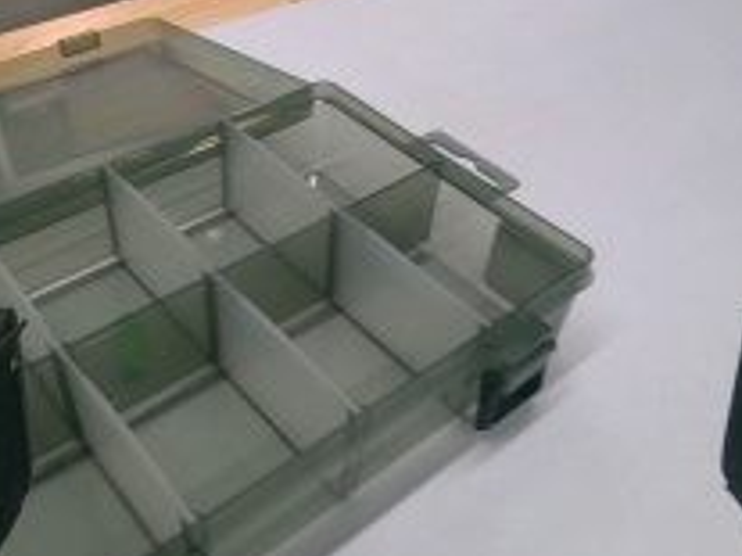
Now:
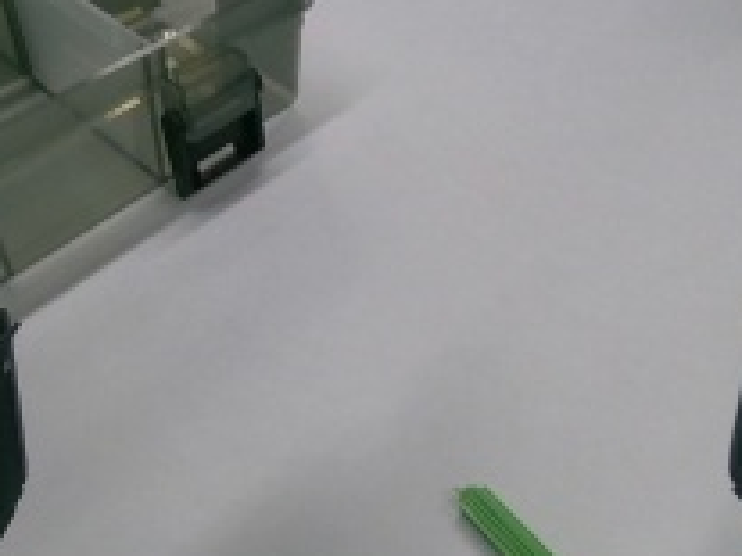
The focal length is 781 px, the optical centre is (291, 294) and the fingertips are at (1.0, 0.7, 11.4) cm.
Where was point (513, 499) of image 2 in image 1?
out of view
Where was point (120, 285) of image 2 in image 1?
[437, 505]
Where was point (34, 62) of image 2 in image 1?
[341, 293]
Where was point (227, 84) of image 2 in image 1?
[534, 350]
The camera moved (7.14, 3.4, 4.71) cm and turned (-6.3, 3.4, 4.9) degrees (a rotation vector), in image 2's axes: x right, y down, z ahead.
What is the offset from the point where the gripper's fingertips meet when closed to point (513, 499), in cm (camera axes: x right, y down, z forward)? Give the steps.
In image 1: out of view, so can't triangulate
Estimated depth ≈ 15.0 cm
Right of the camera = (x - centre x) × depth / focal length = (513 - 291) × 15.0 / 781 = 4.3 cm
Down from the camera = (y - centre y) × depth / focal length = (499 - 294) × 15.0 / 781 = 3.9 cm
From the fingertips = (right, down, depth) - fingertips = (4.3, 3.9, 15.0) - (1.0, 0.7, 11.4) = (3.3, 3.2, 3.6) cm
Would closing now pinch that exact spot? no
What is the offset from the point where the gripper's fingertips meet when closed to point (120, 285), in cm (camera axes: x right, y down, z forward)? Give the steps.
In image 1: (437, 505)
Lens distortion: small
With the camera's turn undone = (437, 505) rotated by (6.3, -3.4, -4.9) degrees = (400, 403)
Disparity in x = 400 - 120 = 280 px
Pixels from centre = 400 - 291 = 109 px
Depth = (focal length × move right - pixels from centre × move ahead) / disparity = (781 × 7.14 - 109 × 4.71) / 280 = (5576.34 - 513.39) / 280 = 5062.95 / 280 = 18.1 cm
Right of the camera = (x - centre x) × depth / focal length = (120 - 291) × 18.1 / 781 = -4.0 cm
Down from the camera = (y - centre y) × depth / focal length = (285 - 294) × 18.1 / 781 = -0.2 cm
From the fingertips = (right, down, depth) - fingertips = (-4.0, -0.2, 18.1) - (1.0, 0.7, 11.4) = (-5.0, -0.9, 6.7) cm
Would closing now pinch that exact spot? no
